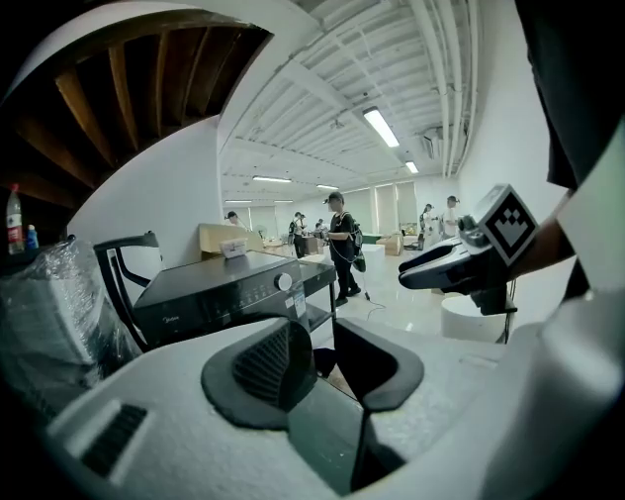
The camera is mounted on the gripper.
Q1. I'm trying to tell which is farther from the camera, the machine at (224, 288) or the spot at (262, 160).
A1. the spot at (262, 160)

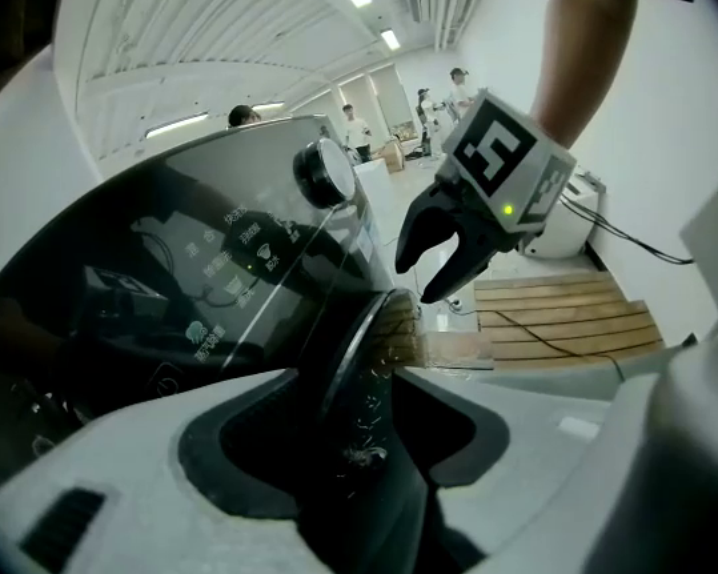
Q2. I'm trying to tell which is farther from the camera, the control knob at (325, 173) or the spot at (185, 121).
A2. the spot at (185, 121)

